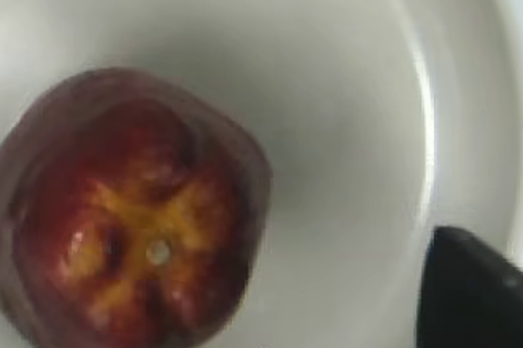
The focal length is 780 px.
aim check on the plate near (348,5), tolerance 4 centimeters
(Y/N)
N
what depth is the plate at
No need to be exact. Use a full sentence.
The depth of the plate is 27 centimeters.
